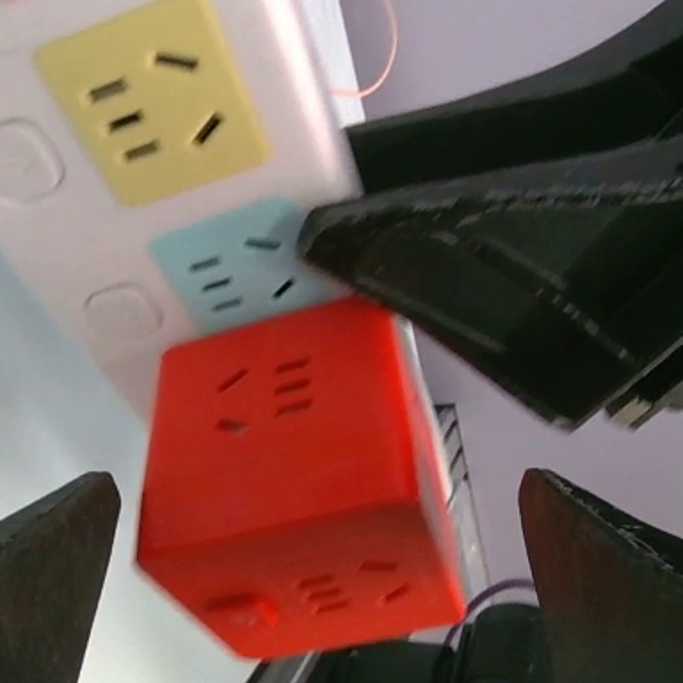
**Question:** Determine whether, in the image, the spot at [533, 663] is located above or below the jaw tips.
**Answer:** below

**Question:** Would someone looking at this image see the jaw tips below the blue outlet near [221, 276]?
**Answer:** yes

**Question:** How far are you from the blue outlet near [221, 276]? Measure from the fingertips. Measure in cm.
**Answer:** 5.7

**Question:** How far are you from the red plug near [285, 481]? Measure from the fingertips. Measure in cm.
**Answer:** 0.7

